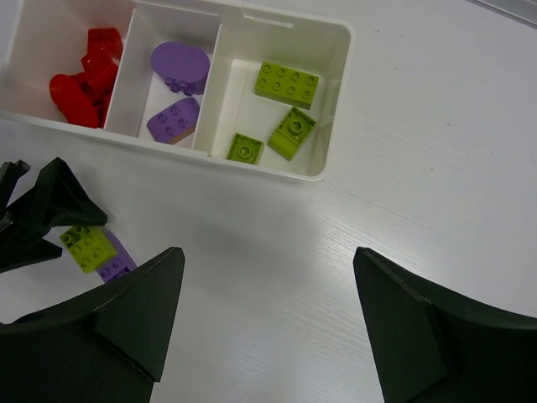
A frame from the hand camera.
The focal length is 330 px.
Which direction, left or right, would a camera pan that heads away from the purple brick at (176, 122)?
right

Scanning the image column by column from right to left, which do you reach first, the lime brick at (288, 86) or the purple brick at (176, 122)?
the lime brick

